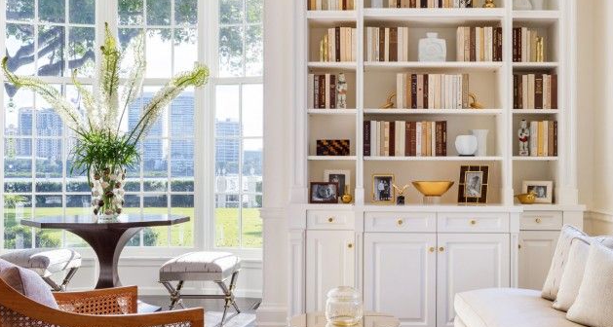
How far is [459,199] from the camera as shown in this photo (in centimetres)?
475

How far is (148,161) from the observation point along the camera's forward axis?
623cm

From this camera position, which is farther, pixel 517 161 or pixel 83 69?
pixel 83 69

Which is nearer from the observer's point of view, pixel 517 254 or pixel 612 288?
pixel 612 288

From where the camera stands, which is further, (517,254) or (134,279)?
(134,279)

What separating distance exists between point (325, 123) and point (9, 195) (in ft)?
10.2

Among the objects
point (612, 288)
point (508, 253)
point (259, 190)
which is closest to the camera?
point (612, 288)

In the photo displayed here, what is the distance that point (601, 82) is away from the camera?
455cm

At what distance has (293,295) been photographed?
180 inches

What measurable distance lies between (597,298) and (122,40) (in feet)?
16.2

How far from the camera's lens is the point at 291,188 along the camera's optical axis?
470 centimetres

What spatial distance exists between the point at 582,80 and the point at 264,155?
242 cm

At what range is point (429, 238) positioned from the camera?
4343 mm

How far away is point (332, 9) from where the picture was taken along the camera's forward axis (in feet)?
15.5

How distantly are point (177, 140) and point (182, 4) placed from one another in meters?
1.26

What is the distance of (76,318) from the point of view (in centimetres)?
217

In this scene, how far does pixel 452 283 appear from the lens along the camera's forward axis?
14.2 ft

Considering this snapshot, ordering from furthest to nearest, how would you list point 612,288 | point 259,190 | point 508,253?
point 259,190, point 508,253, point 612,288

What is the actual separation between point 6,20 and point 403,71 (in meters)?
3.71

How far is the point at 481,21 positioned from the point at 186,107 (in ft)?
9.32

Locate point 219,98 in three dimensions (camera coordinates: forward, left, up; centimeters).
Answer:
(616, 79, 60)

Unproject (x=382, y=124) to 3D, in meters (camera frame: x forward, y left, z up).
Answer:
(4.68, -0.54, 0.28)

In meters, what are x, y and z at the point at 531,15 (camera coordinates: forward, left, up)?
(4.59, -1.59, 1.05)
